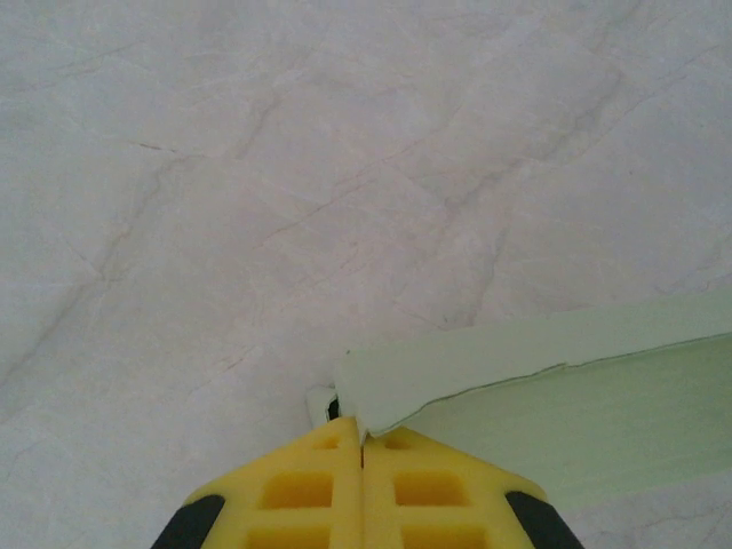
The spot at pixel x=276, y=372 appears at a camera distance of 20.5 cm.
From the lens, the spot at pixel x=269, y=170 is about 22.8 cm away.
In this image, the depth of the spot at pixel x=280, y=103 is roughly 23.8 cm.
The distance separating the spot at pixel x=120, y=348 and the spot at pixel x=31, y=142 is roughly 11.0 cm.
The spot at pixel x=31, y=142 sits 21.3 cm from the camera.
